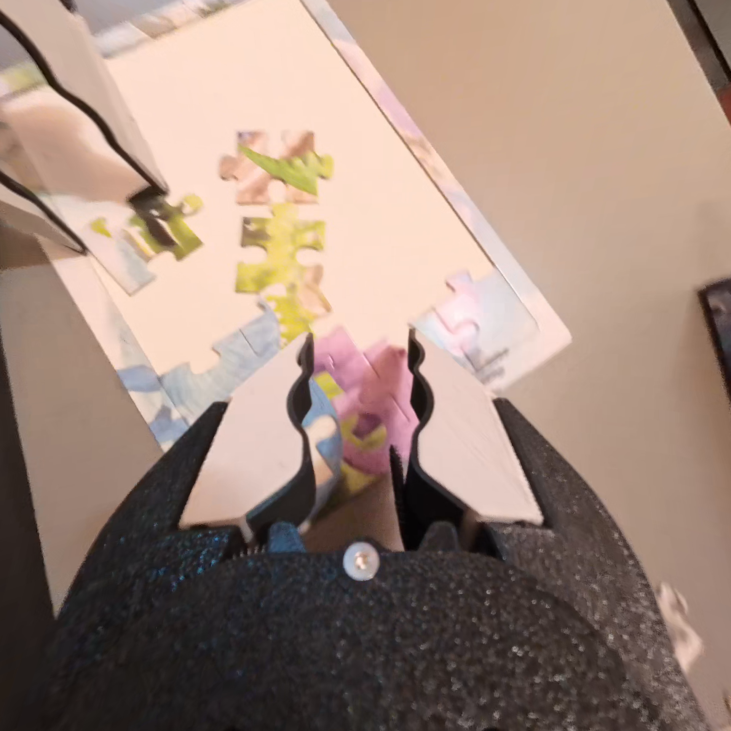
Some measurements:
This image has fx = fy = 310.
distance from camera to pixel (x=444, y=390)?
3.8 inches.
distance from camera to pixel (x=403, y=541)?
6.0 inches.
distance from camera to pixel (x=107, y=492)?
5.8 inches.
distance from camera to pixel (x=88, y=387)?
6.0 inches.
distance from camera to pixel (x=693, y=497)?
6.6 inches.
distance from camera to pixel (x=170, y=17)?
7.3 inches.
